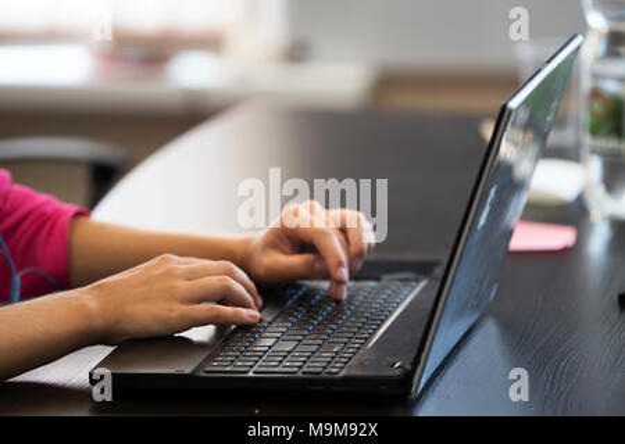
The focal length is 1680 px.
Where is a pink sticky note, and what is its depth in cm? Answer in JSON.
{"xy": [542, 236], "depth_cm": 177.5}
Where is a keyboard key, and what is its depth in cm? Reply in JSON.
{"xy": [277, 371], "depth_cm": 129.6}
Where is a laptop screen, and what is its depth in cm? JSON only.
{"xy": [496, 208], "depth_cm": 134.6}
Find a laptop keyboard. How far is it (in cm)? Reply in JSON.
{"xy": [310, 330], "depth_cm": 140.0}
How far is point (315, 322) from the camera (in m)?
1.425
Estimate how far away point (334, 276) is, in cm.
150.5
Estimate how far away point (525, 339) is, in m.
1.424
